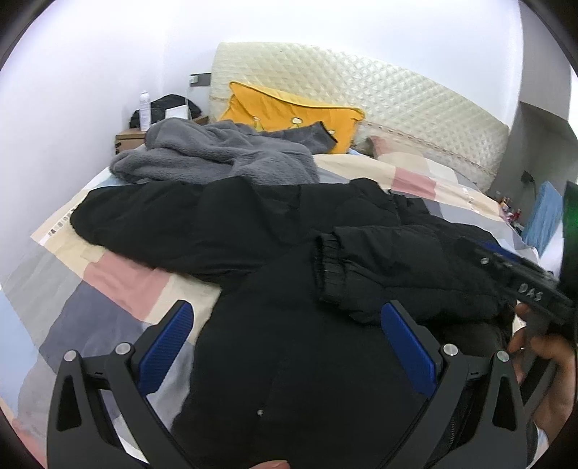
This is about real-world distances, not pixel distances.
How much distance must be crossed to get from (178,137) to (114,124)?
0.783 m

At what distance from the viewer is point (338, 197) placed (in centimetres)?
40.9

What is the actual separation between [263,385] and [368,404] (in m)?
0.104

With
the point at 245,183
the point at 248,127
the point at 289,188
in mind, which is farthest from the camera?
the point at 248,127

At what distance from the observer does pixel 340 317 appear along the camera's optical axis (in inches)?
9.73

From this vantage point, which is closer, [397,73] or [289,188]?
[289,188]

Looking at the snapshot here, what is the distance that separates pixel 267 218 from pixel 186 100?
1184mm

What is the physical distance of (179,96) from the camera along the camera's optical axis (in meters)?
1.059

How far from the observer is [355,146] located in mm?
1022

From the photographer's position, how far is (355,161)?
2.137 feet

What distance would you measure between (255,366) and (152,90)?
1.595 meters

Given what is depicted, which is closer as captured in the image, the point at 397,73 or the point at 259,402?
the point at 259,402

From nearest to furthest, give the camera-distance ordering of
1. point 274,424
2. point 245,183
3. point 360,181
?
1. point 274,424
2. point 245,183
3. point 360,181

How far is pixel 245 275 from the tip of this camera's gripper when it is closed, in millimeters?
174

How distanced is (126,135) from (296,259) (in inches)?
45.84

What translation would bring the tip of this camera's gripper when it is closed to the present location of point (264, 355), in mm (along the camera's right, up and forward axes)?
(-22, -87, 74)

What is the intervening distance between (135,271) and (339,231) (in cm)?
31.4

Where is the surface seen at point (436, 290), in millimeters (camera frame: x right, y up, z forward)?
(201, -71, 241)

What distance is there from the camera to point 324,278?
256 mm

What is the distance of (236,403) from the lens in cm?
15.6

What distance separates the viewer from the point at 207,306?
26.7 cm

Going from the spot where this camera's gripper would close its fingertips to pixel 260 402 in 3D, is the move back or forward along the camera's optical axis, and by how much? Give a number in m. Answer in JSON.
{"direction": "forward", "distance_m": 0.034}

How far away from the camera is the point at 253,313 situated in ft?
0.814

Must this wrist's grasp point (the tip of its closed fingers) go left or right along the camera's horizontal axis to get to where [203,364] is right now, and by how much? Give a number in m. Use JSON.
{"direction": "left", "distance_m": 0.081}

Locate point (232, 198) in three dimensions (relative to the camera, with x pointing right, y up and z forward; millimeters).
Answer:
(-86, 62, 345)

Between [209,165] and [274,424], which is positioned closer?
[274,424]

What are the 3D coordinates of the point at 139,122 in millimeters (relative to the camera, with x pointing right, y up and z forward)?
(-828, 646, 920)
